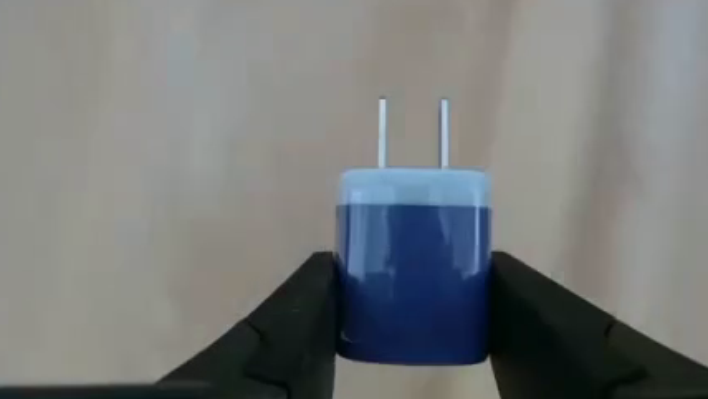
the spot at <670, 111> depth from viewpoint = 21.6 cm.
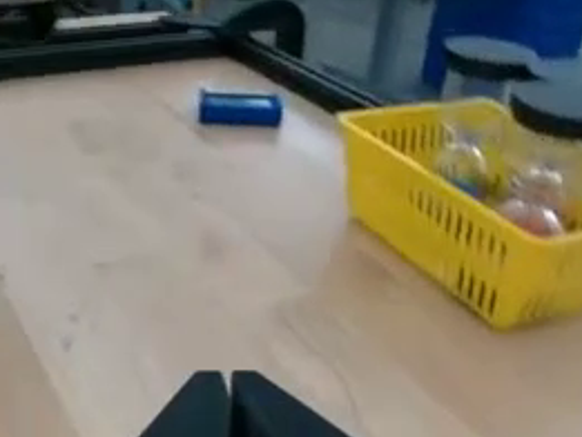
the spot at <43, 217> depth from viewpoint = 39.7 cm.
